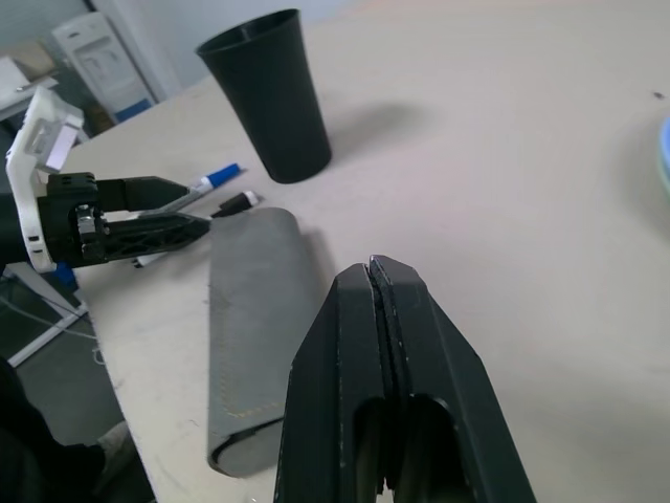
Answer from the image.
**Question:** What's the z-distance of the surface at [267, 415] from the camera? Tell me briefly.
**Answer:** I'd estimate 0.161 metres.

**Question:** How do the surface at [214, 461] and the surface at [380, 143] compare, which is closer to the camera? Tell me briefly.
**Answer:** The surface at [214, 461] is closest.

**Question:** Less than 0.04 metres between the lens and the surface at [445, 320]?
**Answer:** No.

